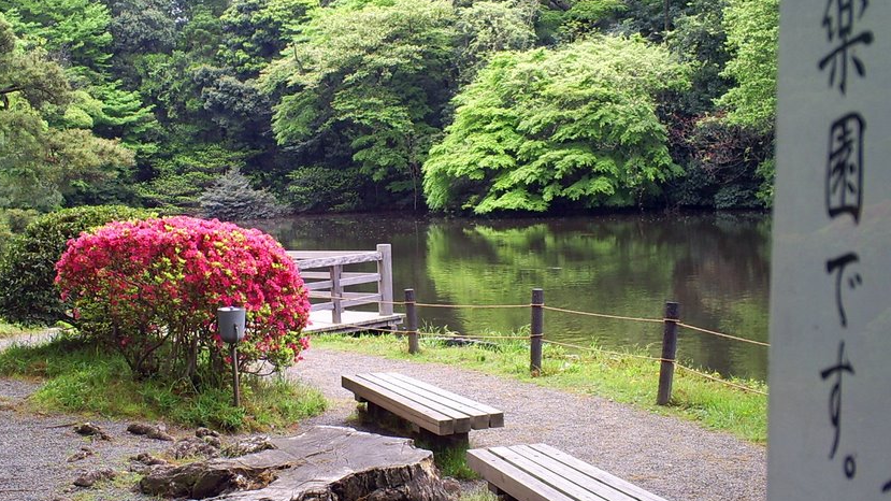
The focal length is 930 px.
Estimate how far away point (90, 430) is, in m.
5.965
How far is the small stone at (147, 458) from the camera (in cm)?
512.9
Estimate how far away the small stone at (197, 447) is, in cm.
539.3
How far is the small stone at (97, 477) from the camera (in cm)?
482.0
